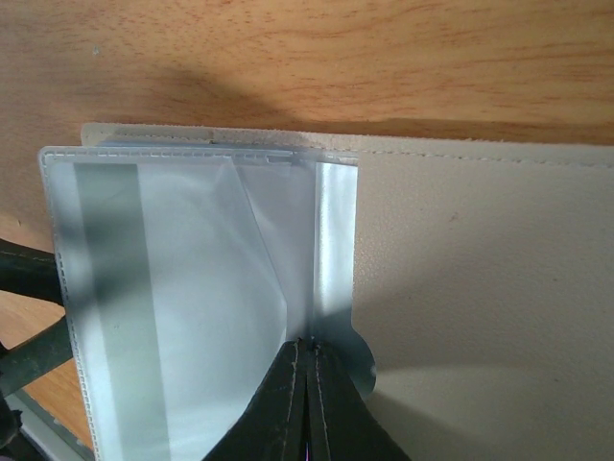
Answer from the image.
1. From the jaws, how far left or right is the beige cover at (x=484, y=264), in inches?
It's 1.2 in right.
